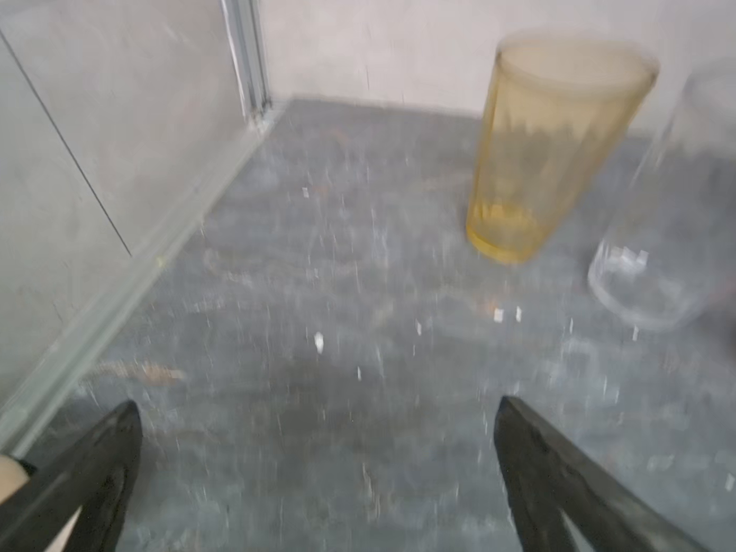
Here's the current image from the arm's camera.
Distance the end effector must still advance to come level with the tall amber tumbler? A rough figure will do. -> Around 15 cm
For alignment with the tall amber tumbler, how much vertical motion in the tool frame does the gripper need? A rough figure will do. -> 2 cm up
Is it a move to the right to line the TCP up with the tall amber tumbler? True or false? -> True
